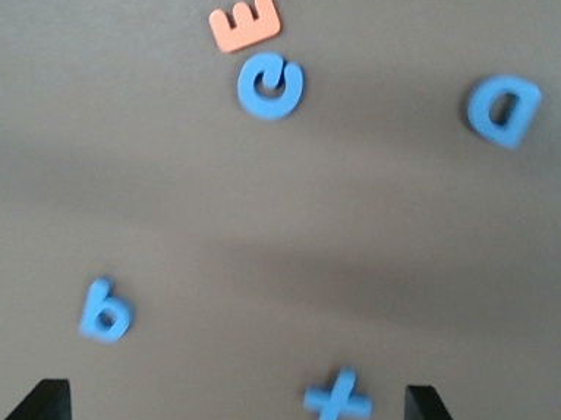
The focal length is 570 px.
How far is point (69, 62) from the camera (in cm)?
29.2
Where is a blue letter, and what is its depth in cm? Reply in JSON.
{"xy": [506, 132], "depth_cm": 28.1}
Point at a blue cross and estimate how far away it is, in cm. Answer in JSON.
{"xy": [336, 403], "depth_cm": 32.3}
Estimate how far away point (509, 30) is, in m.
0.277
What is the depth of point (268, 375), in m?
0.329
